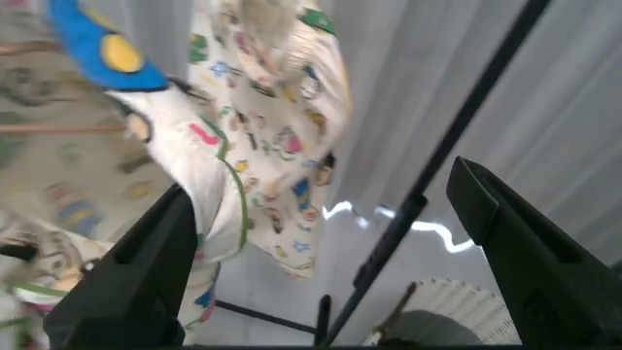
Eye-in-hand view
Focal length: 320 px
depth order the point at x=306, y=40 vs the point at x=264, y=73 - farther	the point at x=264, y=73
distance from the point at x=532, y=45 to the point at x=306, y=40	93.1 cm
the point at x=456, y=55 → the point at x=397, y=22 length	20.5 cm
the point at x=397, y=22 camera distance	88.1 cm
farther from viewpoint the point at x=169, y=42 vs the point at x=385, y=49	the point at x=169, y=42
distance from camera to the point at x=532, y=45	88.4 cm
